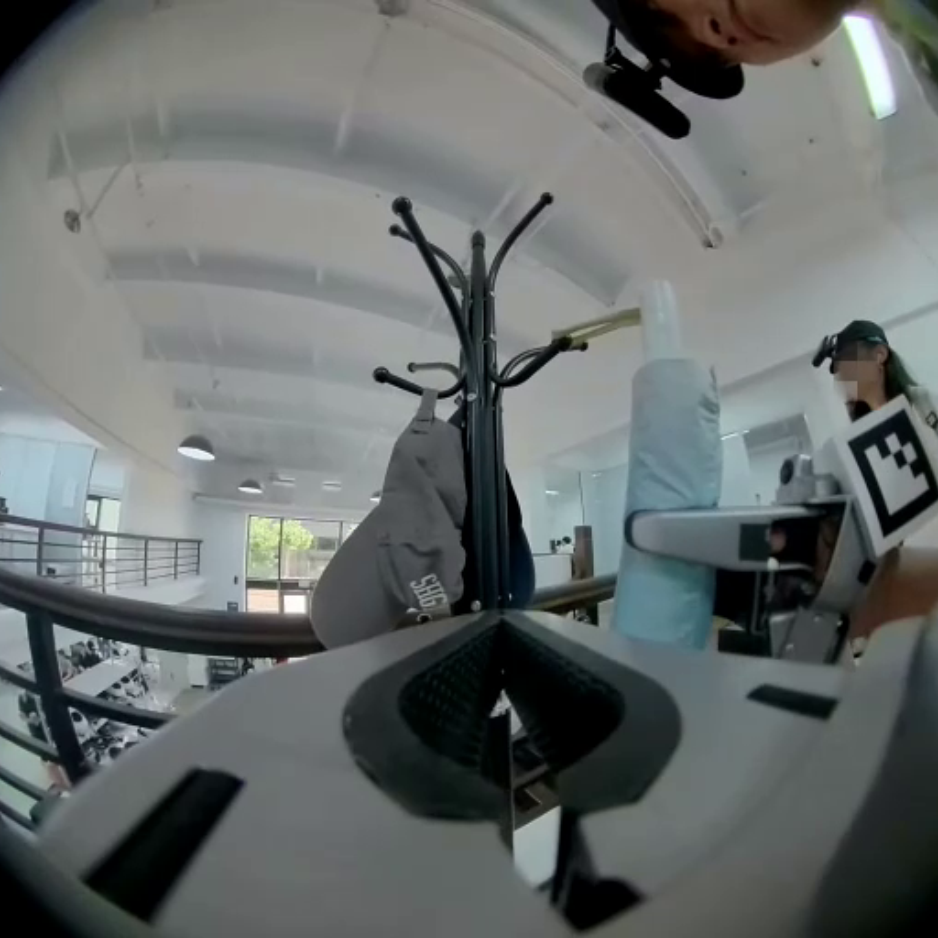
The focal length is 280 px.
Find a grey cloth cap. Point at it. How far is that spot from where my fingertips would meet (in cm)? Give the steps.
Where the fingertips would meet: pixel (518, 600), depth ≈ 11.0 cm
Grey cloth cap: pixel (400, 561), depth ≈ 22.6 cm
Forward = object depth − fingertip depth = 22.6 − 11.0 = 11.6 cm
Right of the fingertips ≈ -9.4 cm
Down from the fingertips ≈ 2.3 cm
Distance = √(forward² + right² + down²) = √(11.6² + (-9.4)² + 2.3²) = 15.1 cm
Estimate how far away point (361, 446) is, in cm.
545.3
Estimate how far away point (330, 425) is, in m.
4.818
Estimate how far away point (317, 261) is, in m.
2.133
